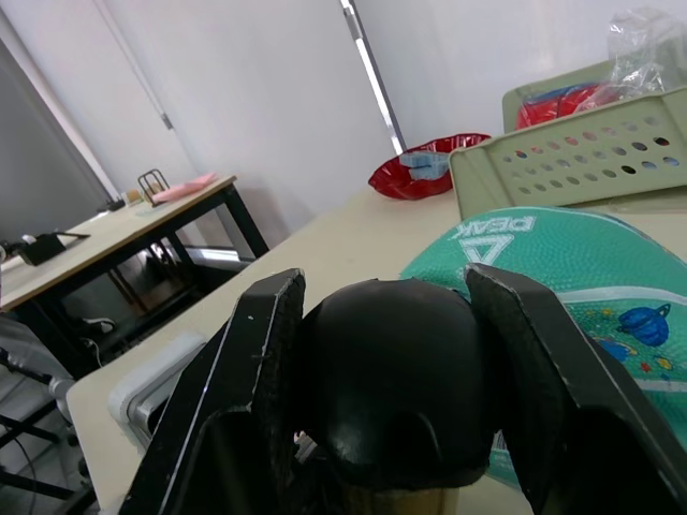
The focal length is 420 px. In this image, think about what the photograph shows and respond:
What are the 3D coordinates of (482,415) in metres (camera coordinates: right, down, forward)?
(0.022, 0.026, 0.066)

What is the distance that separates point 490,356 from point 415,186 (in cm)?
65.9

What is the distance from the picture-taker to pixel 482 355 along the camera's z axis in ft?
0.237

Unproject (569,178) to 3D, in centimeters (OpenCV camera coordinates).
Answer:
(26.0, -8.5, 48.2)

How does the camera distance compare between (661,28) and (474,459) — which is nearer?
(474,459)

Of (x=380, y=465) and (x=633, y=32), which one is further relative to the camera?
(x=633, y=32)

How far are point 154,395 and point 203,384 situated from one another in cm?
12.6

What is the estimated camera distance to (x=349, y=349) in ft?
0.235

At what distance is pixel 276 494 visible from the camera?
6.3cm

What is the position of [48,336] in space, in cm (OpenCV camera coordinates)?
(-85.8, 24.5, 121.1)

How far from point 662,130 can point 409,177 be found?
0.452 m

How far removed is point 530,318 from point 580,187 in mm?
487

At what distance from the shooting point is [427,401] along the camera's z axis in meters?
0.065

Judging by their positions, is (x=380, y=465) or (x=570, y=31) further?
(x=570, y=31)

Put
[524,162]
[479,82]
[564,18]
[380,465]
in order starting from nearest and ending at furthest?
[380,465] → [524,162] → [564,18] → [479,82]

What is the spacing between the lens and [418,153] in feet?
2.693

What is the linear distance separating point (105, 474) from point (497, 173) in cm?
54.9

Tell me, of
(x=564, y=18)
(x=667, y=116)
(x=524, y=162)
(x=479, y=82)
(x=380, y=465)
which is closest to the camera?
(x=380, y=465)

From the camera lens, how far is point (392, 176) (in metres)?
0.835

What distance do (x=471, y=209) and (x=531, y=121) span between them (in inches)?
7.46

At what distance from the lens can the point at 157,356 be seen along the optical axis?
0.176 m

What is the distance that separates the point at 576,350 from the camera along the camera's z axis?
0.061 metres

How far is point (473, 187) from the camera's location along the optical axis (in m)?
0.539
